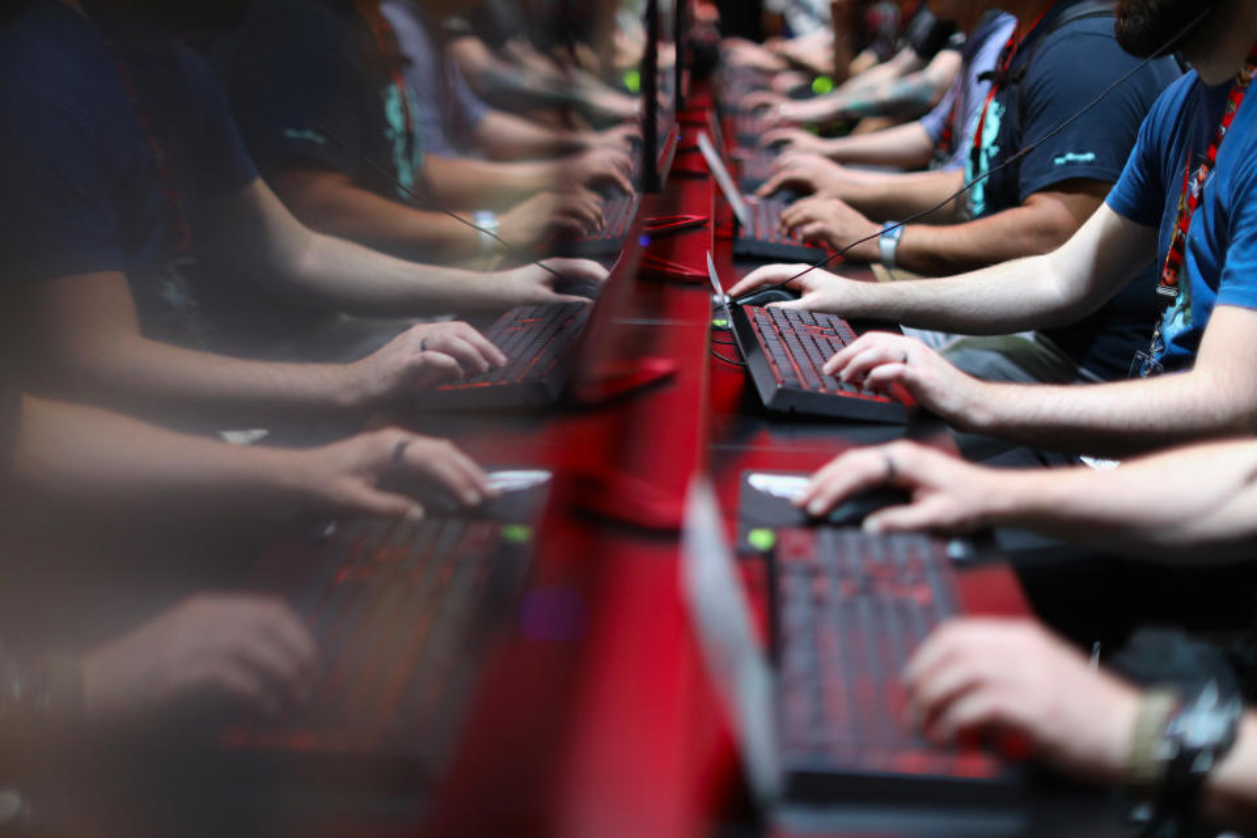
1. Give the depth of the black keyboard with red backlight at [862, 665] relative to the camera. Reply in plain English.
The distance between the lens and the black keyboard with red backlight at [862, 665] is 88.5 cm.
